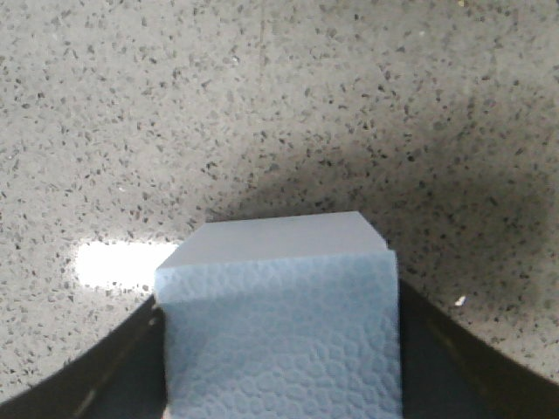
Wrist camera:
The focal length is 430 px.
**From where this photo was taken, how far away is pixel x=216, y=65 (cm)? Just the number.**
15.8

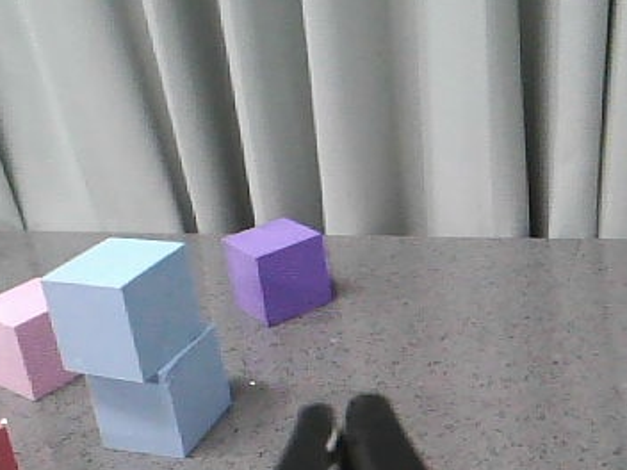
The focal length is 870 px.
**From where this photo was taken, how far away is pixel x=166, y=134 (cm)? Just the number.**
90.3

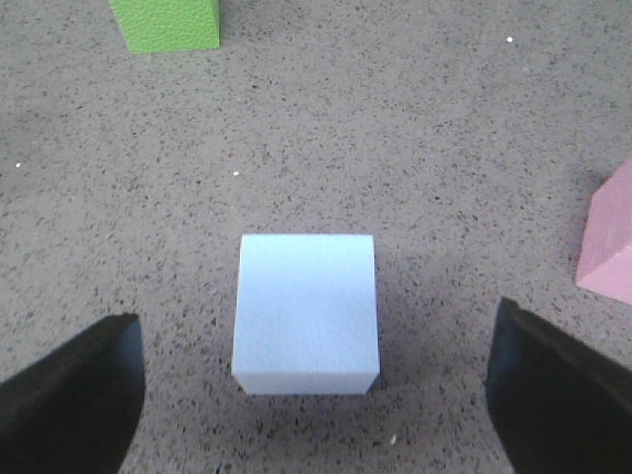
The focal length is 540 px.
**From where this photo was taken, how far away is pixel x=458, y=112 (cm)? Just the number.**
34.8

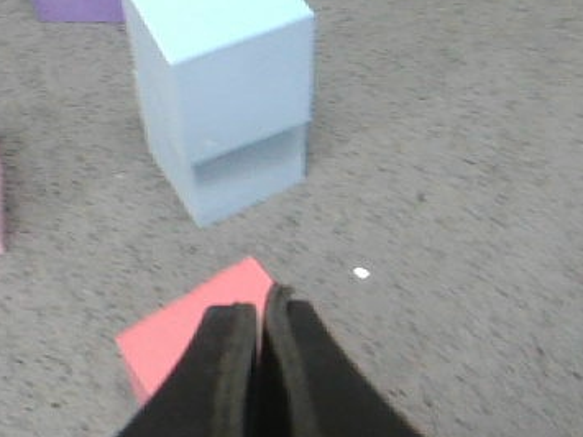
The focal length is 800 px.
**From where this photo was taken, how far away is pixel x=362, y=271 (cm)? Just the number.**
37.6

